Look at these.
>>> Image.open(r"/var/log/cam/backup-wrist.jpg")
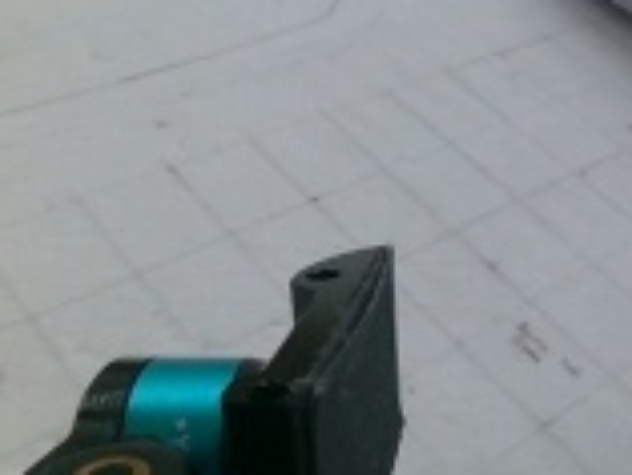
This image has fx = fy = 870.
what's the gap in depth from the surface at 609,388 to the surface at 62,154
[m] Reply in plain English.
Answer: The additional distance from the camera to the surface at 62,154, beyond the surface at 609,388, is 0.040 metres.
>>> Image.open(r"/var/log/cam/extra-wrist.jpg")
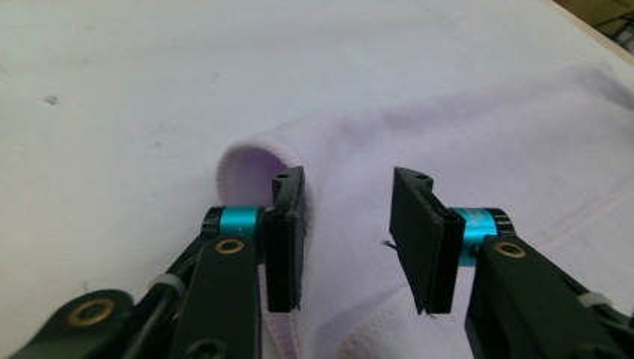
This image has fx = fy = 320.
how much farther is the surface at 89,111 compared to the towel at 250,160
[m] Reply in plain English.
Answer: The range offset of the surface at 89,111 beyond the towel at 250,160 is 0.033 metres.
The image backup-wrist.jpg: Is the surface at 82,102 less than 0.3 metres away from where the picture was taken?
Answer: yes
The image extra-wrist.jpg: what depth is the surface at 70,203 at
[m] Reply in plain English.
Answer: The camera is separated from the surface at 70,203 by 0.132 metres.
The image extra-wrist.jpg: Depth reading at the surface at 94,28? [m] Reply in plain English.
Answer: The z-distance from the camera to the surface at 94,28 is 0.196 metres.
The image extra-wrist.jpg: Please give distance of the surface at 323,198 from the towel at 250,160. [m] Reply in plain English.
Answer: The actual distance between the surface at 323,198 and the towel at 250,160 is close to 0.047 metres.
